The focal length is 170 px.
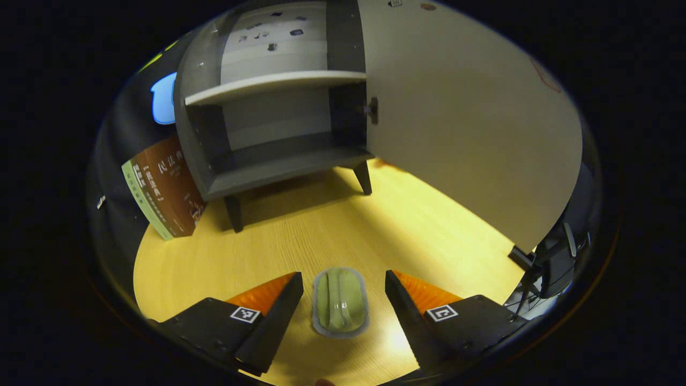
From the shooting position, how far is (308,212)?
378 mm

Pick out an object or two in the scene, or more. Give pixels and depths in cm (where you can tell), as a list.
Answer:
- brown-and-green book (163,190)
- cabinet door (467,123): 14.3 cm
- shelf (274,85): 24.8 cm
- grey cabinet (215,160): 30.4 cm
- wooden table (300,236): 31.8 cm

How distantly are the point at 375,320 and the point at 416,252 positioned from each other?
153mm

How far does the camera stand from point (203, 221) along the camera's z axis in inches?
13.97

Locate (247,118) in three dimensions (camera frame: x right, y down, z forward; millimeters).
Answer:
(-293, -279, 431)

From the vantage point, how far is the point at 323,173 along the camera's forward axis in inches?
20.93

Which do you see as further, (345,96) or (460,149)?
(345,96)

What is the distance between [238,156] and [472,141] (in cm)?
49.6

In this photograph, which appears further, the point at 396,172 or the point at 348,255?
the point at 396,172

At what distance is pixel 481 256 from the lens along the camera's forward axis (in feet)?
0.767

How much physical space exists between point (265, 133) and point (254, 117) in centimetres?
7.2

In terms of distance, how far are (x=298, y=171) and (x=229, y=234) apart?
23.2cm

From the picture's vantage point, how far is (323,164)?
0.306 metres

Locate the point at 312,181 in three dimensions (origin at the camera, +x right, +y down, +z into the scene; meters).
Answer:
(-0.083, -0.048, 0.493)

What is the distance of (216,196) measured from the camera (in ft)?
0.805

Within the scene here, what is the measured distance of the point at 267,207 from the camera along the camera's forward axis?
39.9 cm

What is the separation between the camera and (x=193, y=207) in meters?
0.345

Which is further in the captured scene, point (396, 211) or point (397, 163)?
point (396, 211)
